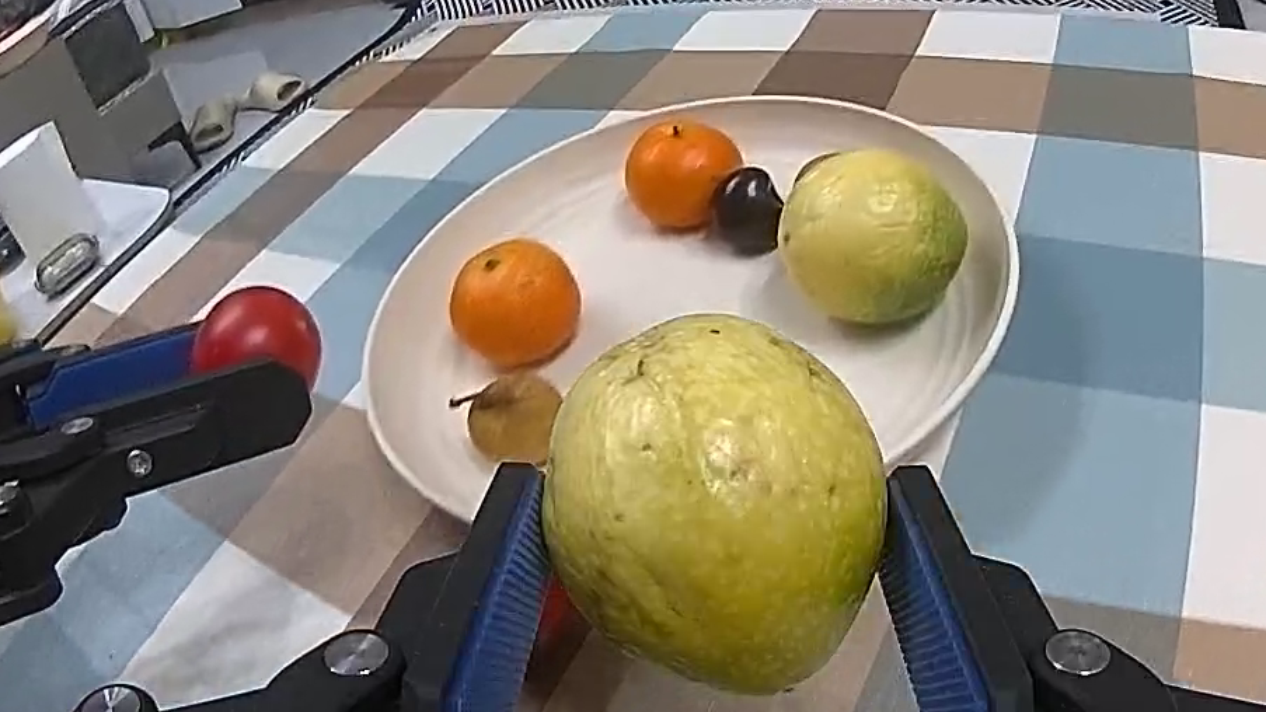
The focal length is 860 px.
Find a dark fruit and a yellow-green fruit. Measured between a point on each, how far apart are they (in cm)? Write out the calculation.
Dark fruit: pixel (746, 205), depth ≈ 30.6 cm
Yellow-green fruit: pixel (715, 471), depth ≈ 10.2 cm
Difference across the image ≈ 5.1 cm
Depth difference = 30.6 − 10.2 = 20.4 cm
Total distance = √(difference across the image² + depth difference²) = √(5.1² + 20.4²) = 21.0 cm
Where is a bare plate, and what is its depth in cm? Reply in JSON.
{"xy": [910, 376], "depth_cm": 25.8}
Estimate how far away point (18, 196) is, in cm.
65.4
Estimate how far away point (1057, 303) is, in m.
0.272
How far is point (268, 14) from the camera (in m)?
3.052
